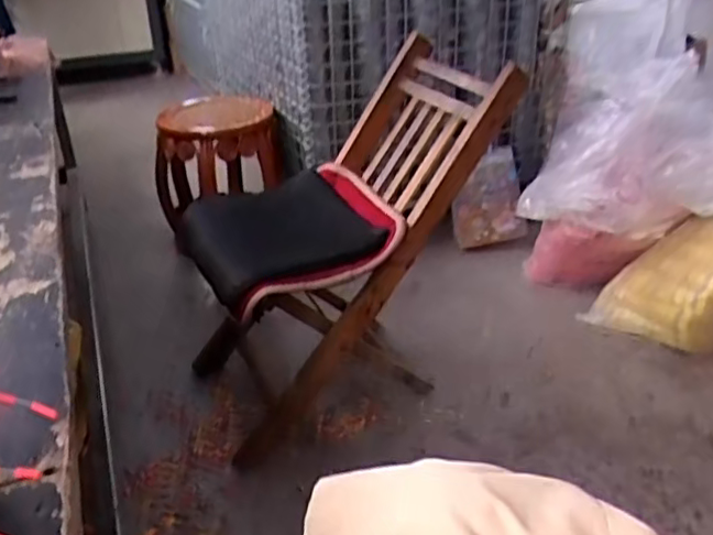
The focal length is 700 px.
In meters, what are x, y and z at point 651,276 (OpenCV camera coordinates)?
(0.620, 0.020, 1.496)

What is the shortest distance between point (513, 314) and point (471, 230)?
0.901 ft

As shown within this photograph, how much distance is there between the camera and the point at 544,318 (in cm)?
157.7

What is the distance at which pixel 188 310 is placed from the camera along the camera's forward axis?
1.90 m

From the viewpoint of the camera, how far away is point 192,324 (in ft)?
6.21

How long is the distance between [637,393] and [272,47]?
1.12m

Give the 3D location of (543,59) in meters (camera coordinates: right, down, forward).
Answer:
(0.442, -0.493, 1.680)

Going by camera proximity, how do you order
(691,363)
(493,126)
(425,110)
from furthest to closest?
(691,363)
(425,110)
(493,126)

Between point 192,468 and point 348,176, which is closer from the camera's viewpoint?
point 192,468

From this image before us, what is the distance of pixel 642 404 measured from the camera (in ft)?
4.49

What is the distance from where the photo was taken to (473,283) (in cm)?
164.7

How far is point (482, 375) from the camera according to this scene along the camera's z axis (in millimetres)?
1432

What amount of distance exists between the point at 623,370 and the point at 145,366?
3.316 feet

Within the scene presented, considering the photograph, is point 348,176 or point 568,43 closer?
point 348,176

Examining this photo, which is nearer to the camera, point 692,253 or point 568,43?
point 692,253

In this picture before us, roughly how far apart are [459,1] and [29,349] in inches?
51.01

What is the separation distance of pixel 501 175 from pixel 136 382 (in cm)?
101.0

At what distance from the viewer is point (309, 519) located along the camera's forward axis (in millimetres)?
599

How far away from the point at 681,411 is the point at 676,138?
0.54 meters

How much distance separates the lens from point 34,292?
74.0 centimetres

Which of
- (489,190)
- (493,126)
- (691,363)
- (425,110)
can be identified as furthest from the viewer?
(489,190)

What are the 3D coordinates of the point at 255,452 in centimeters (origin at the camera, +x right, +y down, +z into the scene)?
(-17.5, 32.2, 120.9)

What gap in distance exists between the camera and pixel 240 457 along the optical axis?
47.47 inches
